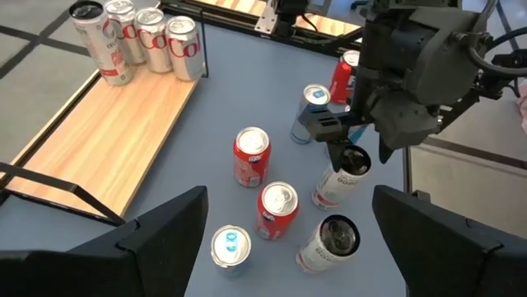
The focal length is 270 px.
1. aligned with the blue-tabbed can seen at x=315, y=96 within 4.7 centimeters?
no
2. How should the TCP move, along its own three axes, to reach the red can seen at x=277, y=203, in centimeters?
right by 0.5 centimeters, then down by 15.1 centimeters, then forward by 24.8 centimeters
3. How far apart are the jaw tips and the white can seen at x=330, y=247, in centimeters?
26.5 centimeters
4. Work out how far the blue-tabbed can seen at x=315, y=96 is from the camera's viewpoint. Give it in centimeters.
50.6 centimeters
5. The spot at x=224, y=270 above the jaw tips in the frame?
no
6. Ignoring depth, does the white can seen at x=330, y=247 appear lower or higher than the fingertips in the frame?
lower
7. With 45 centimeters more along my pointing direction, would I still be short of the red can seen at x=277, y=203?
no
